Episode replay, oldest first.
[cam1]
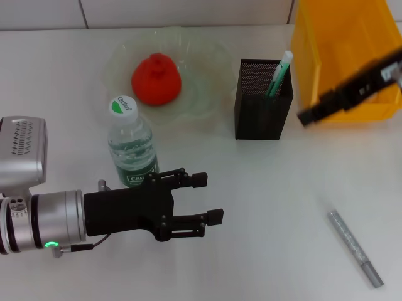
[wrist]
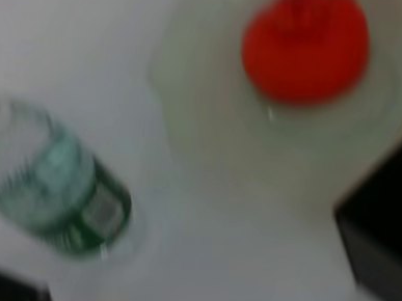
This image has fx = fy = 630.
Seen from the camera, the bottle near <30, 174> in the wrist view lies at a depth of 32.3 cm.
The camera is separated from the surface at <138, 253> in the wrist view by 42.0 cm.
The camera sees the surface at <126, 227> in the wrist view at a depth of 41.0 cm.
